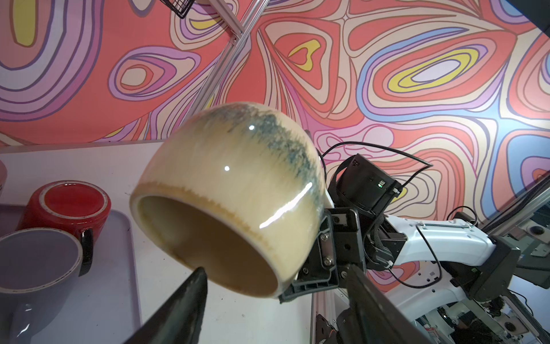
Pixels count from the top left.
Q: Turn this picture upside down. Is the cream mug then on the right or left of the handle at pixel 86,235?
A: left
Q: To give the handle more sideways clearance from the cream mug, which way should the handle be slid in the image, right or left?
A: left
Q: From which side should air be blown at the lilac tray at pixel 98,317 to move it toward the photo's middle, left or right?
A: left
